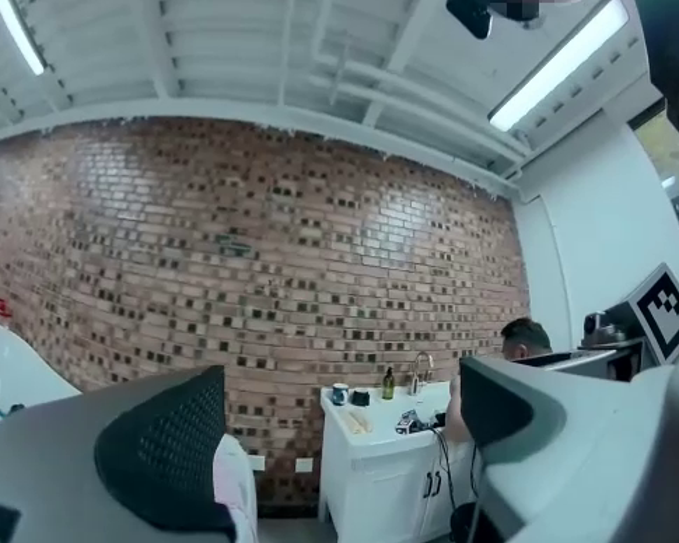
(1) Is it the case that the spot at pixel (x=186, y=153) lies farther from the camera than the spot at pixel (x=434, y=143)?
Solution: No
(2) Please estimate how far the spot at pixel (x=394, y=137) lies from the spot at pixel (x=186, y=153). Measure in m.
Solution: 1.48 meters
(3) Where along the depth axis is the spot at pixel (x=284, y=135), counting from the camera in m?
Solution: 1.33 meters
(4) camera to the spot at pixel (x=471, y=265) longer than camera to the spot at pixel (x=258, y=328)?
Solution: Yes
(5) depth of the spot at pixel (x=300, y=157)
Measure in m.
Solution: 1.31 meters
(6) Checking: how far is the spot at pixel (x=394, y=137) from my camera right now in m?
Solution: 1.39 meters
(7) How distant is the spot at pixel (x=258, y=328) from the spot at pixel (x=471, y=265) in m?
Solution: 1.52 meters
